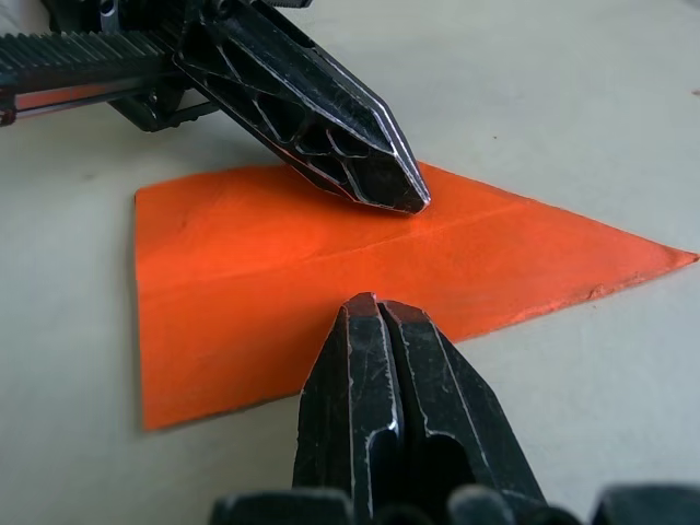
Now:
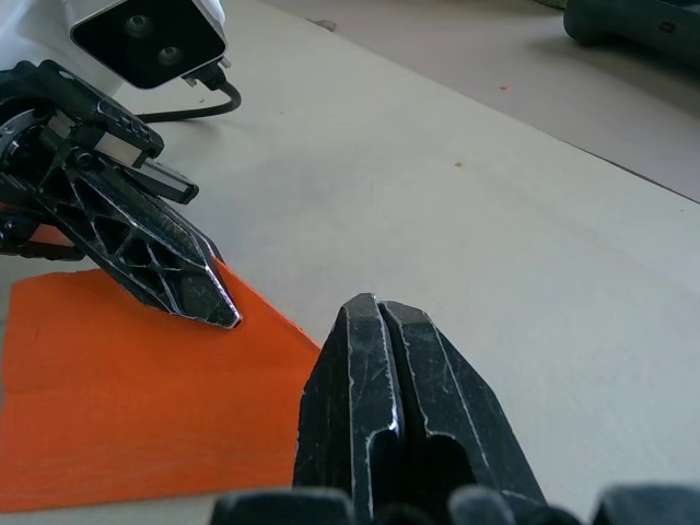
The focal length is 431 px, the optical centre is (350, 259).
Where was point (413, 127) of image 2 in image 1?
[623, 31]
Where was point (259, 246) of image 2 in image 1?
[423, 134]
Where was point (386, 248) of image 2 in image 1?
[594, 174]
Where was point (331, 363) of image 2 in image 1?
on the gripper
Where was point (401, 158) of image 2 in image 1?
[608, 65]
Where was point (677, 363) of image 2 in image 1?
out of view
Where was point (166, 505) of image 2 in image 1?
hidden
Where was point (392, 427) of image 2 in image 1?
on the gripper
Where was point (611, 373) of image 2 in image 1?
out of view
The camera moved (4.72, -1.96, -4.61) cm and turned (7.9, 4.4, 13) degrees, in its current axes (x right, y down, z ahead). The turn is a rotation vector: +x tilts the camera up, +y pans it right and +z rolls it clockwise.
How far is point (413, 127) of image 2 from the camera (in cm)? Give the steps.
Same point in image 1: (623, 31)
Lens distortion: small
Corrected for the turn = (623, 31) rotated by (-7.9, -4.4, -13) degrees = (518, 64)
Parallax in x = 518 − 413 = 105 px
Pixels from centre = 518 − 350 = 168 px
Depth = (focal length × move right − pixels from centre × move ahead) / parallax = (431 × 4.72 − 168 × (-4.61)) / 105 = (2034.32 − (-774.48)) / 105 = 2808.8 / 105 = 26.8 cm
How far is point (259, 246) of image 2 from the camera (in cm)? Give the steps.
Same point in image 1: (423, 134)
Lens distortion: small
Corrected for the turn = (423, 134) rotated by (-7.9, -4.4, -13) degrees = (366, 188)
Parallax in x = 366 − 259 = 107 px
Pixels from centre = 366 − 350 = 16 px
Depth = (focal length × move right − pixels from centre × move ahead) / parallax = (431 × 4.72 − 16 × (-4.61)) / 107 = (2034.32 − (-73.76)) / 107 = 2108.08 / 107 = 19.7 cm
